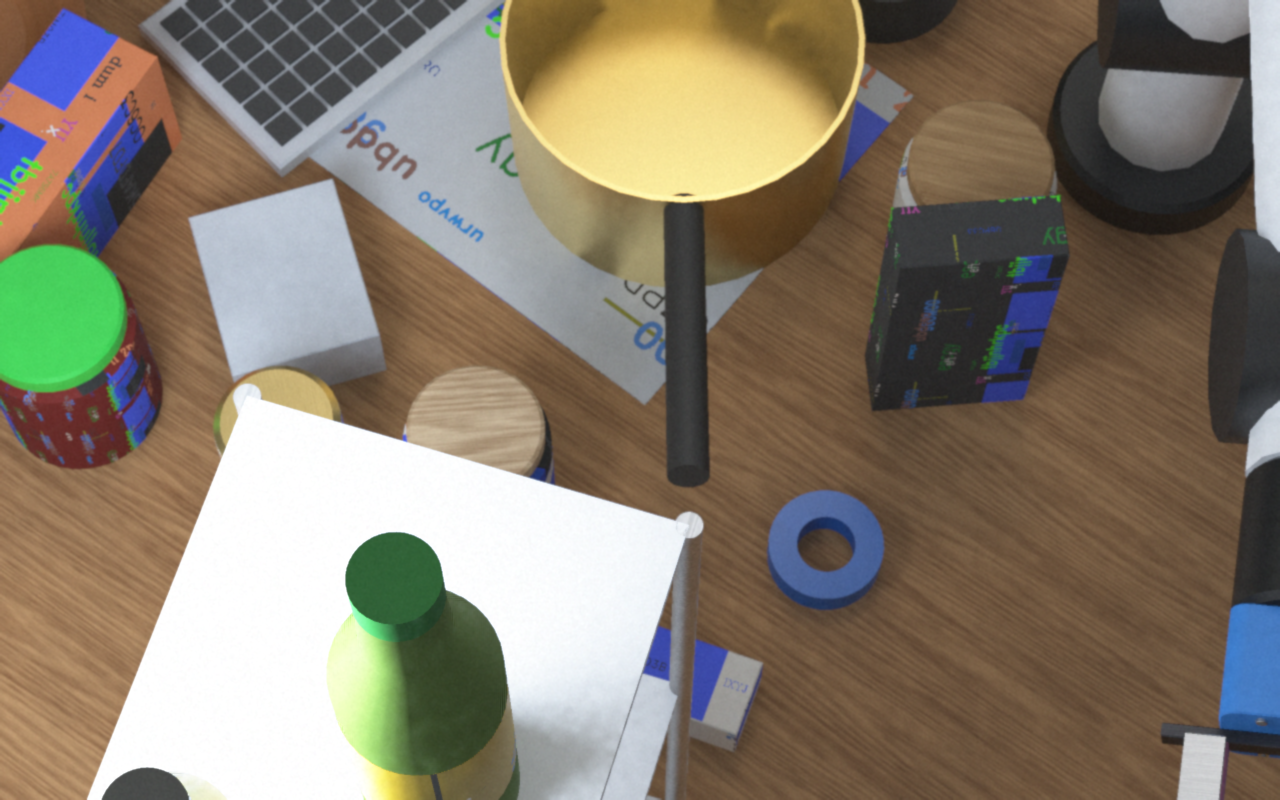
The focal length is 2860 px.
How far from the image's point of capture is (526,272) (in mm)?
1639

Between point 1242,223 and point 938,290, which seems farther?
point 1242,223

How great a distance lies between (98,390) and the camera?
1.506m

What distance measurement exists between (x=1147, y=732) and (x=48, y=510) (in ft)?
2.010

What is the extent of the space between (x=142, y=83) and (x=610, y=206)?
27.0 cm

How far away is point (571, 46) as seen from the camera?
5.553 ft

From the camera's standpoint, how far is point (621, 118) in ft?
5.491

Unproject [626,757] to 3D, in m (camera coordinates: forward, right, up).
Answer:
(1.304, -0.006, -0.163)

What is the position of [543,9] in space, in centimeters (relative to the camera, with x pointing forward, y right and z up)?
(164.3, -5.5, 22.4)

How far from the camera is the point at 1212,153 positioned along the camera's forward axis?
5.355ft

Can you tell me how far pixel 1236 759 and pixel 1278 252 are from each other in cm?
40.0

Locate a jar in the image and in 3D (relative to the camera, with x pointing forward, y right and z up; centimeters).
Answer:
[73, 359], at (148.8, -29.4, 2.1)

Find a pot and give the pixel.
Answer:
(676,134)

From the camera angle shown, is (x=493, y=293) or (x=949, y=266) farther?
(x=493, y=293)

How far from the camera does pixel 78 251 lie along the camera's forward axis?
1512 millimetres

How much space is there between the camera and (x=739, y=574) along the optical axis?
1.570m

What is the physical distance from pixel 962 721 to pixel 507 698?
1.989 feet

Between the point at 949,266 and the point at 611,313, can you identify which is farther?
the point at 611,313

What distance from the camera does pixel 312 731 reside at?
1.090 m
